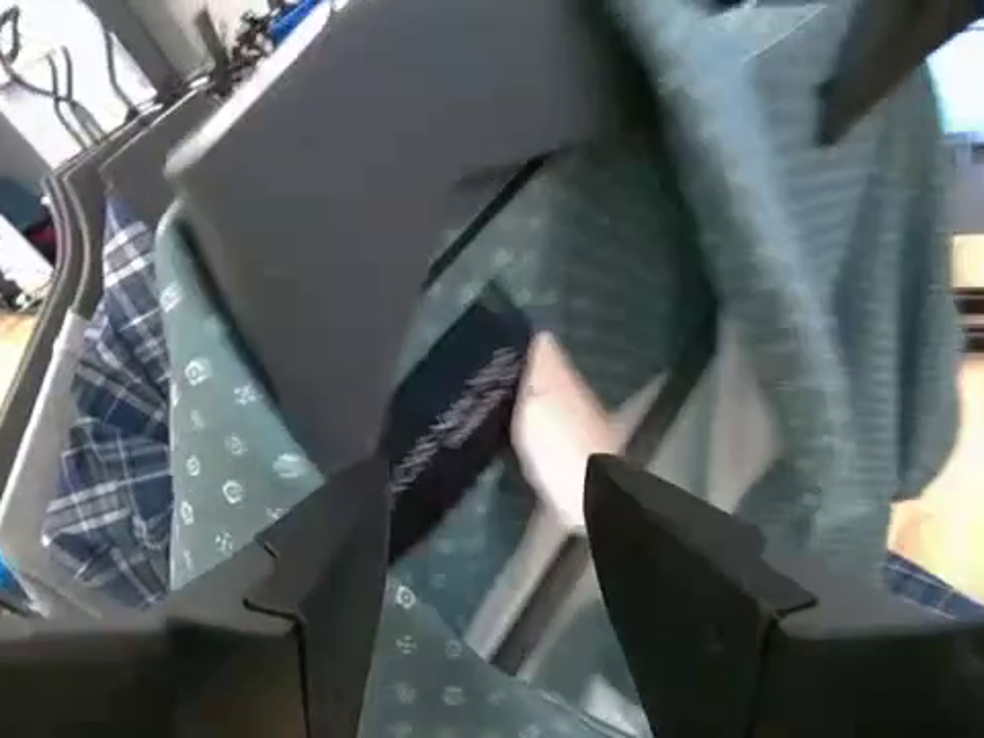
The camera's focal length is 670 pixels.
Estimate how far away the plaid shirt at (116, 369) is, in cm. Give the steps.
Actual span ≈ 18.1 cm
Opposite edges: (103, 589), (126, 213)
Span in pixels = √((126 − 103)² + (589 − 213)²) = 377 px
Depth = focal length × actual span ÷ span in pixels = 670 × 18.1 ÷ 377 = 32.2 cm
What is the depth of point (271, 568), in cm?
6.7
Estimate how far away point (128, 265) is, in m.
0.313
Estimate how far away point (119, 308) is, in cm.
31.4
